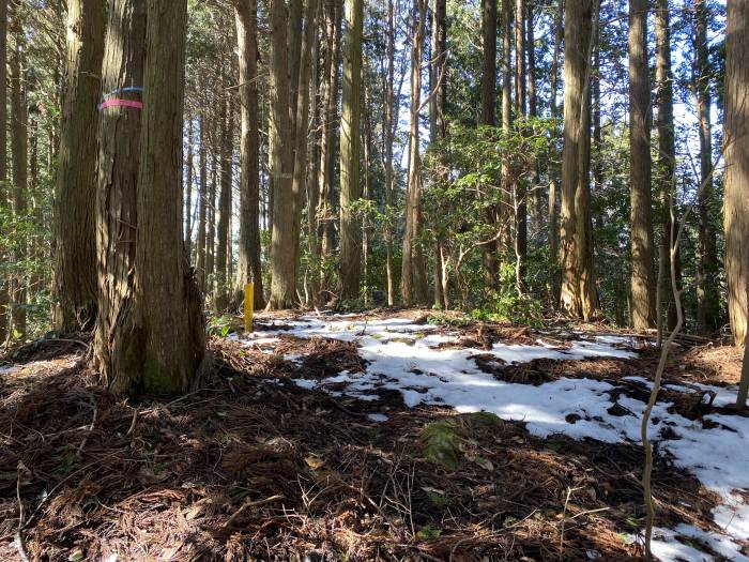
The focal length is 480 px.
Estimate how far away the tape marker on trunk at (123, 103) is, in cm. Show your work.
Opposite edges: (100, 104), (142, 104)
True size: about 28.8 cm
Apparent size = 142 - 100 = 42 px
Depth = focal length * true size / apparent size = 480 * 28.8 / 42 = 329.1 cm
